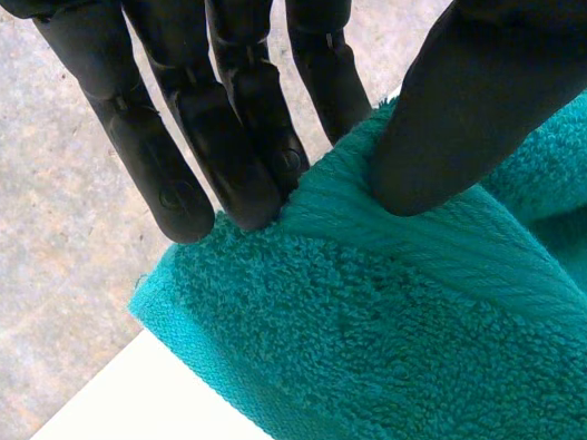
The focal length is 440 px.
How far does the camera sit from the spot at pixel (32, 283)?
I'd estimate 57.1 cm.

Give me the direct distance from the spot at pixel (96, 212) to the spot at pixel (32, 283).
approx 12.1 cm

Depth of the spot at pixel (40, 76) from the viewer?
Estimated at 55.4 cm.

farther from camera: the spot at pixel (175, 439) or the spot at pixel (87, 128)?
The spot at pixel (87, 128) is further.

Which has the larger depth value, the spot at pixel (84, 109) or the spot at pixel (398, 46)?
The spot at pixel (398, 46) is the farther one.

